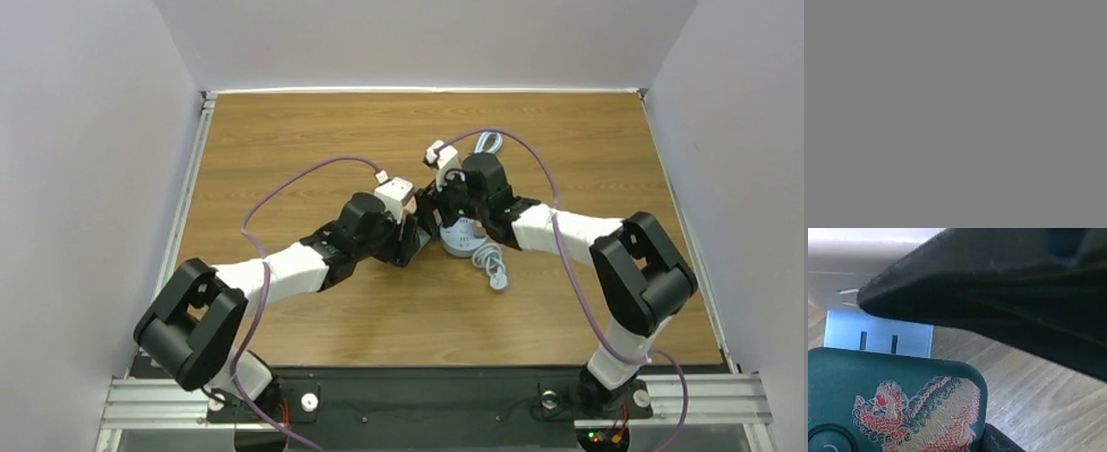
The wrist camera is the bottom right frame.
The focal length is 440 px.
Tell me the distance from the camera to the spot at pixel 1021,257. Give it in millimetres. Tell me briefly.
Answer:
72 mm, roughly.
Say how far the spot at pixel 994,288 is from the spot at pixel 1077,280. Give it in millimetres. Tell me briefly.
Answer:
Estimated: 18 mm.
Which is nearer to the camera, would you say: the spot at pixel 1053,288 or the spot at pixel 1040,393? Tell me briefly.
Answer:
It looks like the spot at pixel 1053,288 is nearer.
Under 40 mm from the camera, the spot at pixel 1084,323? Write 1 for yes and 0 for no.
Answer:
0
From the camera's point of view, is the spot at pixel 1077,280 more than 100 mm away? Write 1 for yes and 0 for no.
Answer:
0
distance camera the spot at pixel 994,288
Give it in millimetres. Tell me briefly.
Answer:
87 mm from the camera.
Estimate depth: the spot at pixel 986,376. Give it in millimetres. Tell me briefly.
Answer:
Looks like 223 mm.
